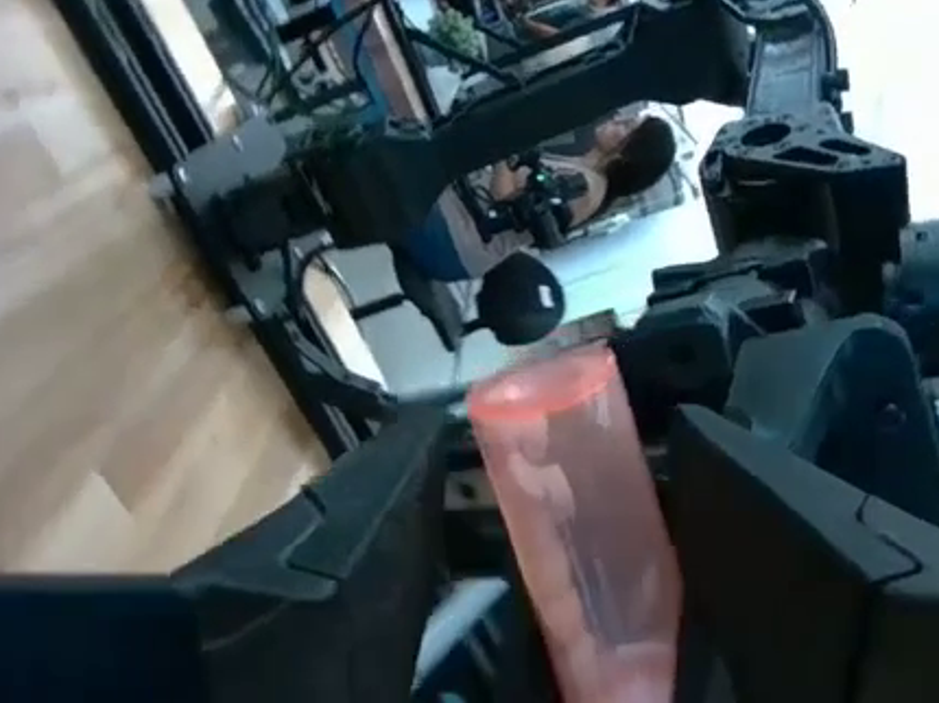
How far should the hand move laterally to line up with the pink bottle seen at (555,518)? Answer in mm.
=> 3 to the left
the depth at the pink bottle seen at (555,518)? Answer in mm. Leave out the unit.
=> 100
